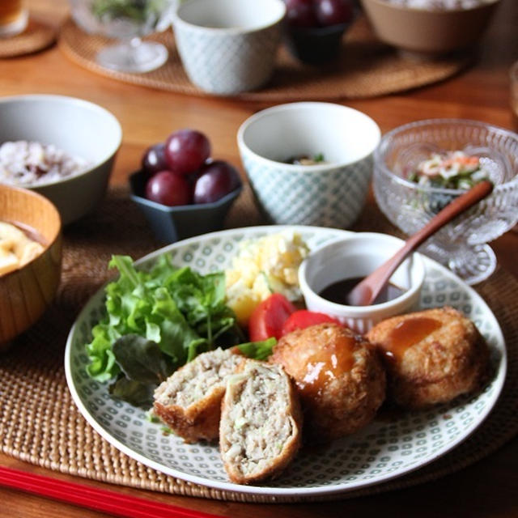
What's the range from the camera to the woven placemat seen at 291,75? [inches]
Estimated at 42.2 inches.
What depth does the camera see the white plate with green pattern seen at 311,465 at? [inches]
26.5 inches or so.
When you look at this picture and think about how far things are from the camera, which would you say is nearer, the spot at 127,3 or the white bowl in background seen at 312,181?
It's the white bowl in background seen at 312,181.
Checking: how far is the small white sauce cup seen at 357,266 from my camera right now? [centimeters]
The camera is 78.8 centimeters from the small white sauce cup seen at 357,266.
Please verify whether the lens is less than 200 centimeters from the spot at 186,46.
yes
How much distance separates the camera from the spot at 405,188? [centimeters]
I'd say 80.4 centimeters.
